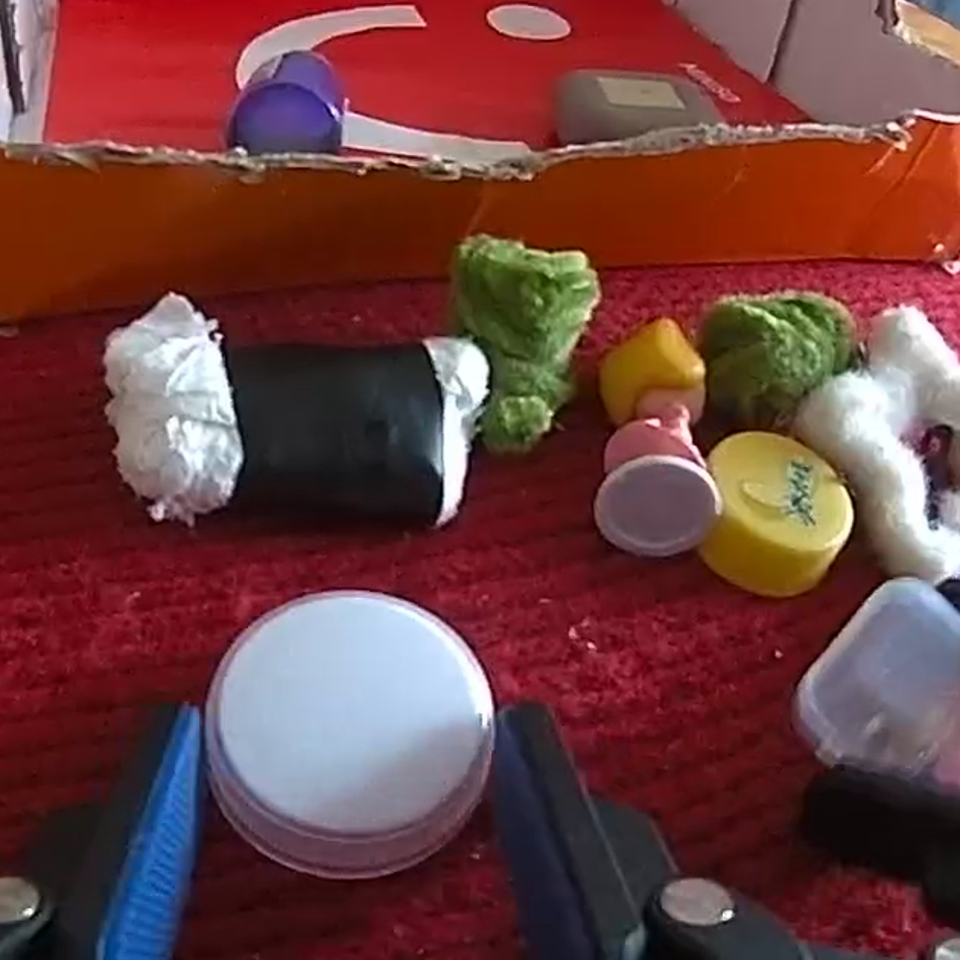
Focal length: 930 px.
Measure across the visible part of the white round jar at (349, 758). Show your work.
Physical size ≈ 3.9 cm
Edge pixels: (349, 591), (349, 880)
Size in the image = 880 - 591 = 289 px
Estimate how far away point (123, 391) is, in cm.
14.9
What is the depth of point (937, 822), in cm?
9.8
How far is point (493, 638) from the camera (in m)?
0.140
